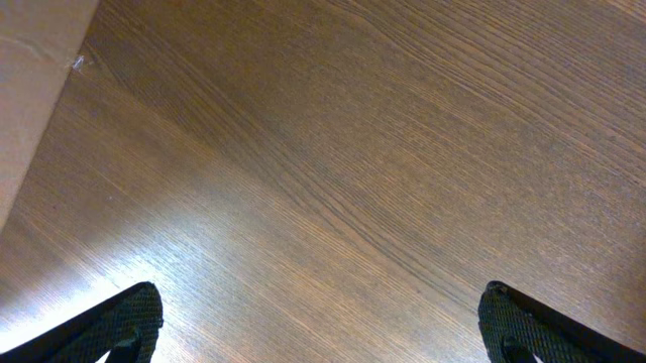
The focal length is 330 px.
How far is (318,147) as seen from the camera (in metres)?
0.311

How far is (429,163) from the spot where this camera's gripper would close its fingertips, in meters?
0.224

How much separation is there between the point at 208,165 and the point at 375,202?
0.173 metres

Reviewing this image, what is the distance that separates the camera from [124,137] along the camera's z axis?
352 mm

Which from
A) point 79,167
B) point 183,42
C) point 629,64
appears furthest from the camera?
point 79,167

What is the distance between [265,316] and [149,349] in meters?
0.264

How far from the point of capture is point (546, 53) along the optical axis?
26.6 cm

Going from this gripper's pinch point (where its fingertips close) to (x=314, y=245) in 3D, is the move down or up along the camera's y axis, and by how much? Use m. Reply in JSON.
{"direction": "down", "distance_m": 0.028}

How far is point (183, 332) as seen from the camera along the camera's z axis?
0.360m

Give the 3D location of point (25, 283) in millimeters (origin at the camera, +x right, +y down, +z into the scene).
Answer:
(-368, 125, 400)

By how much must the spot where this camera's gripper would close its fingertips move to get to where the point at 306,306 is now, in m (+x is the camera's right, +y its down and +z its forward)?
(-0.017, 0.090, 0.232)

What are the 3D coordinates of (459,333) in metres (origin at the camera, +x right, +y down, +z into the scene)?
(0.125, 0.139, 0.300)

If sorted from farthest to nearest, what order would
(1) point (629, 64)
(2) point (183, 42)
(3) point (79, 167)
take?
(3) point (79, 167) > (2) point (183, 42) > (1) point (629, 64)

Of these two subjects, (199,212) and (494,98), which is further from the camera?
(199,212)

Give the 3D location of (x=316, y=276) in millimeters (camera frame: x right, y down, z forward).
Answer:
(-8, 93, 322)

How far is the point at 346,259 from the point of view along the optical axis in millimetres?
315

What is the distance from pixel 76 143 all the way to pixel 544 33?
477 mm

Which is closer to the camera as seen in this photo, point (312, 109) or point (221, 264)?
point (312, 109)

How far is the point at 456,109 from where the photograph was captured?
11.15 inches

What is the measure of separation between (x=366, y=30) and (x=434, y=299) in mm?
253

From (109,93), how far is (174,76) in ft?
0.265

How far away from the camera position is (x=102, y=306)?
7.6 centimetres

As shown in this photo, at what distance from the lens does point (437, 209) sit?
29.4 centimetres

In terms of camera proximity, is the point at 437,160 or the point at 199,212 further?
the point at 199,212

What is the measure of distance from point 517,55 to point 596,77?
62mm

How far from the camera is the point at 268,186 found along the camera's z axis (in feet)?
1.062

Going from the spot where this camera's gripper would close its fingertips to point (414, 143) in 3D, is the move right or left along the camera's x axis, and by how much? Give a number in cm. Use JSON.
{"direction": "right", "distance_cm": 8.1}
